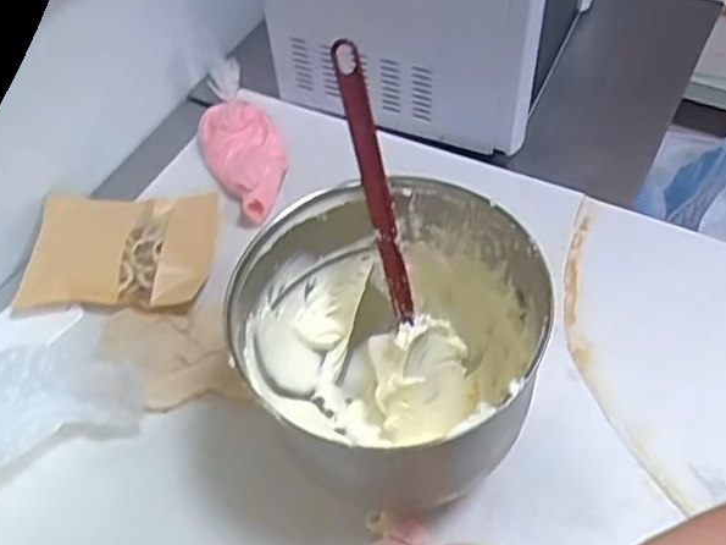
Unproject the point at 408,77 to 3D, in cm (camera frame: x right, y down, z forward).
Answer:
(5.3, -22.9, 86.1)

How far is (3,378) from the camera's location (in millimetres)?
652

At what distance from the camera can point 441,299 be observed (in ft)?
2.21

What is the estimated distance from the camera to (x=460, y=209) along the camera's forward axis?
0.58m

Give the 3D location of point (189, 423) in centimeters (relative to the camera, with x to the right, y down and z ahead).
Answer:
(-16.5, 14.3, 69.3)

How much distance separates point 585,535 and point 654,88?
849 mm

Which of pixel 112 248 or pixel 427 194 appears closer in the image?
pixel 427 194

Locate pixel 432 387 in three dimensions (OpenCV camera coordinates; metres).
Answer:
(0.060, 0.099, 0.630)

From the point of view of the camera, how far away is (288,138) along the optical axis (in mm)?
992

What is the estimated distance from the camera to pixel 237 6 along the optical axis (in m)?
0.88

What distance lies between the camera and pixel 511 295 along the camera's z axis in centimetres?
59.7

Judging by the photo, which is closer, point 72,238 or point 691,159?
point 72,238

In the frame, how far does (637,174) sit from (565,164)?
5.52 inches

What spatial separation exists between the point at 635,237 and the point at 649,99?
0.50 metres

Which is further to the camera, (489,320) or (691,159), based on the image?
(691,159)

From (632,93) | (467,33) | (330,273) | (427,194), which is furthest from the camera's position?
(632,93)

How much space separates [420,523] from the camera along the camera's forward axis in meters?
0.60

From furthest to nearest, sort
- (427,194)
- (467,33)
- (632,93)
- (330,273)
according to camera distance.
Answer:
(632,93) > (467,33) > (330,273) > (427,194)

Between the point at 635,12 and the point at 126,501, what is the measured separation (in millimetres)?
939

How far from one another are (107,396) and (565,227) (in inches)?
21.95

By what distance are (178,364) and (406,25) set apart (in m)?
0.44

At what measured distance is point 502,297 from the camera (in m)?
0.61

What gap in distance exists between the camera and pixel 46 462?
0.68 meters
